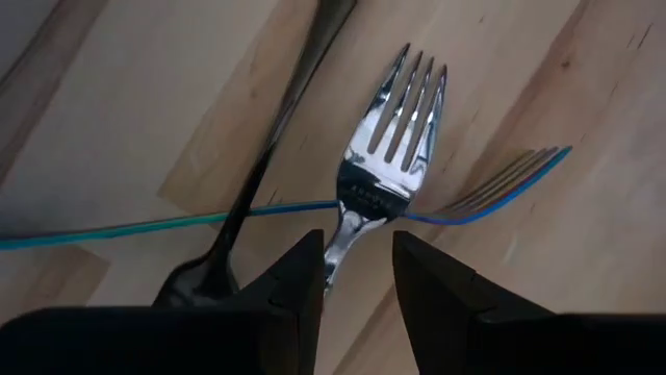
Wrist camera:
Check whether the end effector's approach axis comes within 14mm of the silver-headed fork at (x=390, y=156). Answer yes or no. No
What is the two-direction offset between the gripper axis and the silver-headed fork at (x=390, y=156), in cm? Right: 0.8cm; up: 2.8cm
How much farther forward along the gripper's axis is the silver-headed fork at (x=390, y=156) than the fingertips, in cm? 1.0cm
